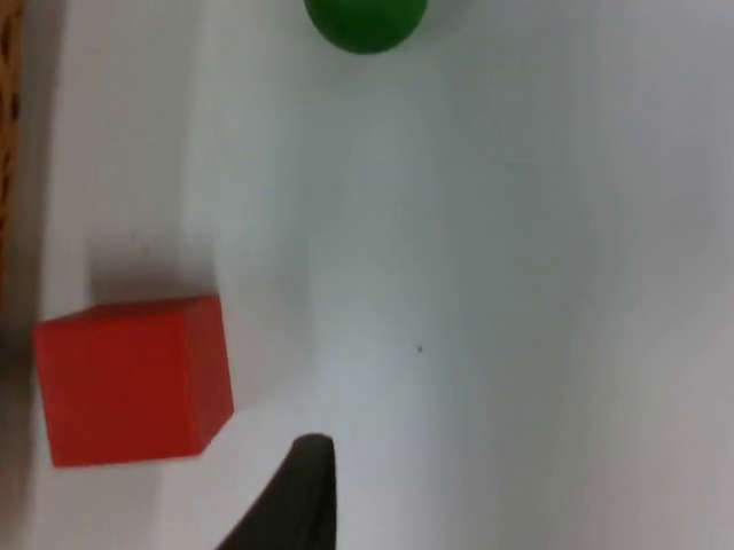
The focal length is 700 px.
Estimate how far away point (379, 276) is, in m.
0.273
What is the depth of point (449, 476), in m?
0.276
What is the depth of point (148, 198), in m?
0.275
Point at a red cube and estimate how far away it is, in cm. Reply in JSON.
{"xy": [127, 378], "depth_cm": 22.9}
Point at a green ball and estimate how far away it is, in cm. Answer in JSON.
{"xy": [364, 23], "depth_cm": 24.2}
